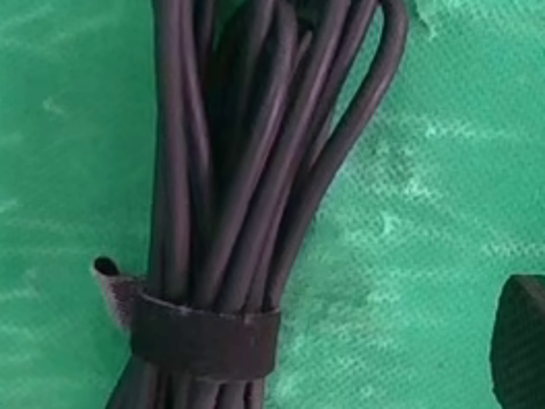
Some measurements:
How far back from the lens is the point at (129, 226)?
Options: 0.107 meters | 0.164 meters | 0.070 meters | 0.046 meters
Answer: 0.164 meters
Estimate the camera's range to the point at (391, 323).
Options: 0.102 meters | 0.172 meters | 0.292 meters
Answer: 0.172 meters
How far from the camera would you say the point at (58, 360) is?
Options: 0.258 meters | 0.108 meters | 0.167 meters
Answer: 0.167 meters
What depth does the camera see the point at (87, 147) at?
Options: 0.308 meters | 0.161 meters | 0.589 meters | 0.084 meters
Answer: 0.161 meters
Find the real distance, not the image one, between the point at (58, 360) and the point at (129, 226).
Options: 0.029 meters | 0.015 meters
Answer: 0.029 meters
